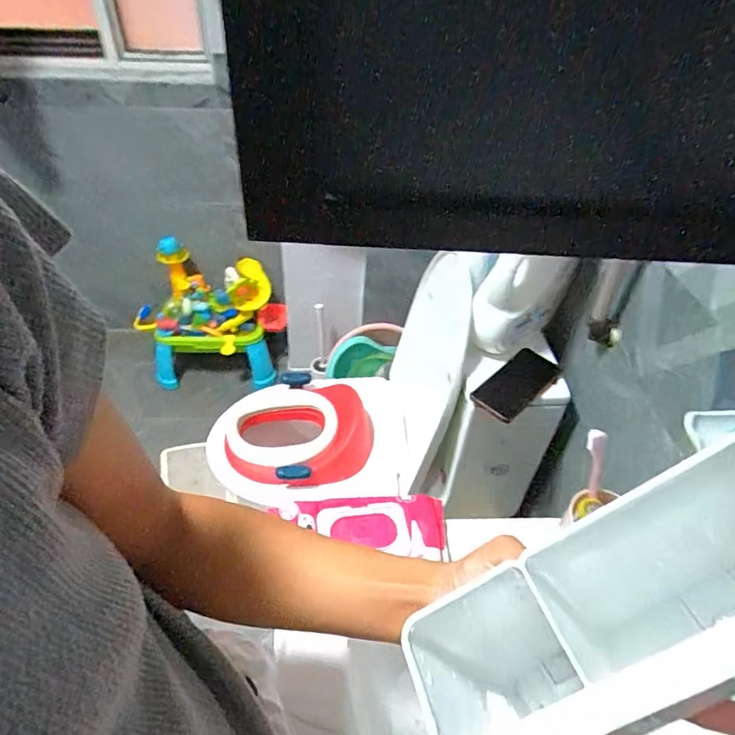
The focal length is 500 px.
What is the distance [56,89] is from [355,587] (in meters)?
1.616

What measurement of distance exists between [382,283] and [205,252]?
0.598 m

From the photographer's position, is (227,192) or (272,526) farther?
(227,192)

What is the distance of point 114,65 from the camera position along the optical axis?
137.6 cm

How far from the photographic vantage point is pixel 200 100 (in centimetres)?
137.8

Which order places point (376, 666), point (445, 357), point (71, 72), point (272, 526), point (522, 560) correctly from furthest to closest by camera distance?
point (71, 72), point (445, 357), point (376, 666), point (272, 526), point (522, 560)

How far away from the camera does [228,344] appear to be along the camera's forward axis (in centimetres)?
159.0

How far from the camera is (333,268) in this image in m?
1.541

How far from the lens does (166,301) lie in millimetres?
1650

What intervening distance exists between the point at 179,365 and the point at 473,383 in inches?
51.07

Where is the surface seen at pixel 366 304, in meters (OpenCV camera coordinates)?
(-0.005, -0.194, 1.563)

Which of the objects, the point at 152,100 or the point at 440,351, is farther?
the point at 152,100

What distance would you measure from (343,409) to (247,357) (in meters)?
0.772

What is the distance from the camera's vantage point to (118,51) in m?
1.408

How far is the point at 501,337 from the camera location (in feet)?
2.704

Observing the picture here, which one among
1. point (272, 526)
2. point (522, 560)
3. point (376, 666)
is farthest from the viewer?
point (376, 666)

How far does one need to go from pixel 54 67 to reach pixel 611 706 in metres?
1.767

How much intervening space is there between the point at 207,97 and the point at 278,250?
451 millimetres

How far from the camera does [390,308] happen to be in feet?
5.032

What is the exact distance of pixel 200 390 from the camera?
178.7 cm

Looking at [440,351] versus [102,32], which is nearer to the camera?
[440,351]

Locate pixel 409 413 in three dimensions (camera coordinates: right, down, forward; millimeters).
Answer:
(96, 108, 1174)

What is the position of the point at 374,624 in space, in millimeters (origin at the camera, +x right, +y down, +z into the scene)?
(5, 166, 316)
